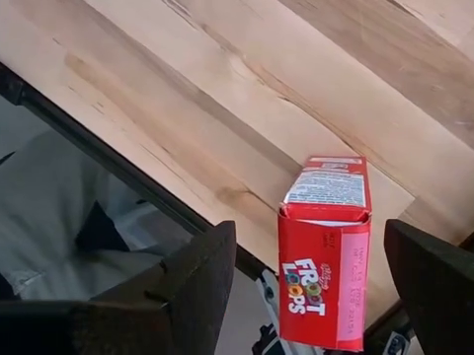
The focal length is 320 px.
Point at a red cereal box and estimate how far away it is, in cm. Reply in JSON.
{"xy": [324, 250], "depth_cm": 14.2}
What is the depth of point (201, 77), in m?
0.26
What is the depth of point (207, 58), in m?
0.25
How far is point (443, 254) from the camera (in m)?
0.08
